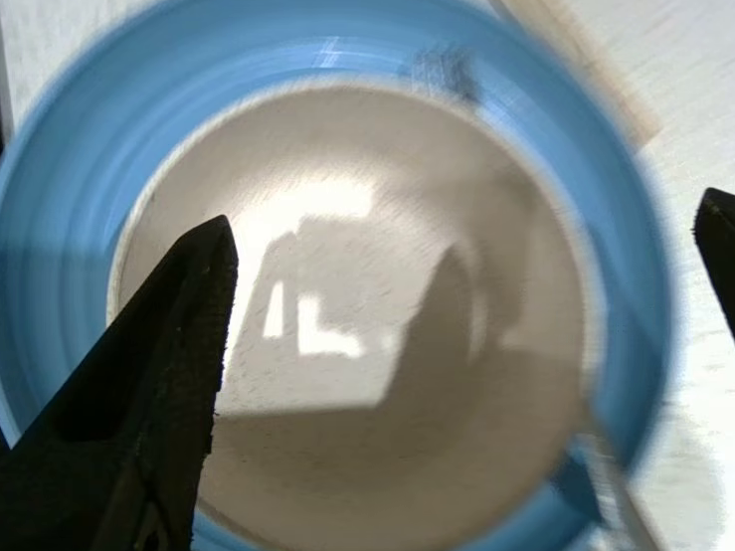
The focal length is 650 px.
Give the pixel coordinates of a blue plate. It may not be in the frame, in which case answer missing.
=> (x=75, y=178)
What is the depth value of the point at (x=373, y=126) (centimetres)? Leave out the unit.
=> 18.0
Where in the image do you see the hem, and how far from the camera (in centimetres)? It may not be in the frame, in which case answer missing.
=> missing
